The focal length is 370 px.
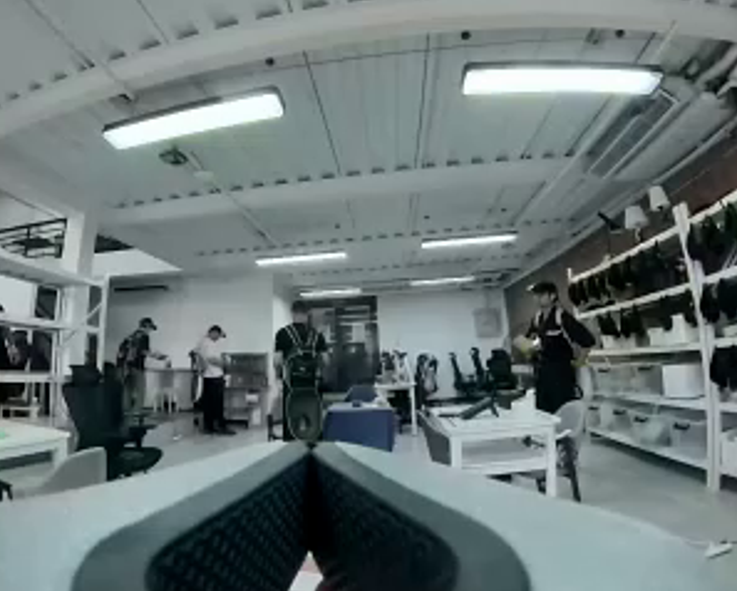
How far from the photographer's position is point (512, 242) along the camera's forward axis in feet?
16.152

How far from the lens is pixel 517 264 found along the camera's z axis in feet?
16.326

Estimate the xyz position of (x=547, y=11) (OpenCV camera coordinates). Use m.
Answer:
(0.967, -1.415, 1.539)

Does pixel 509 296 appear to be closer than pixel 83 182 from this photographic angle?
No

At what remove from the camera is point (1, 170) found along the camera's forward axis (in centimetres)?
220.6

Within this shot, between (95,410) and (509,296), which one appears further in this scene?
(509,296)

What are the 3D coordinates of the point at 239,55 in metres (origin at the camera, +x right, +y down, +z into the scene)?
(-0.662, -1.271, 1.663)

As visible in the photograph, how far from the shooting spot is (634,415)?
10.399 feet

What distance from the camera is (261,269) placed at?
459.4 cm

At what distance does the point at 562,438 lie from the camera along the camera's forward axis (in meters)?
2.086

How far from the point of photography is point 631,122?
7.917ft

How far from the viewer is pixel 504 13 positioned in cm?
155.2

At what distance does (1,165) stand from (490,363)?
6058mm

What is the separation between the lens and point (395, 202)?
4.155m

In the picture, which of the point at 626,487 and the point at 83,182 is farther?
the point at 83,182

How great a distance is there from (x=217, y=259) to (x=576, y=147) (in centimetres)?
425.0

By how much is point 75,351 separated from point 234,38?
316.2 cm

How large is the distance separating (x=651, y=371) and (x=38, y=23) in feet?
16.853

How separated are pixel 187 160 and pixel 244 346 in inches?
106.92

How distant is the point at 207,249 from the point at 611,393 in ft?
16.162

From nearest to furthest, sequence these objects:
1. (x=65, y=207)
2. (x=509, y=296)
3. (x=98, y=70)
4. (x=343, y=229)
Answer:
(x=98, y=70)
(x=65, y=207)
(x=343, y=229)
(x=509, y=296)

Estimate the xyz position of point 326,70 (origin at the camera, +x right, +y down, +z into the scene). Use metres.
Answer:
(-0.239, -1.417, 2.099)

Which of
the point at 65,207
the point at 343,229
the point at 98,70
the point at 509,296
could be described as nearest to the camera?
the point at 98,70
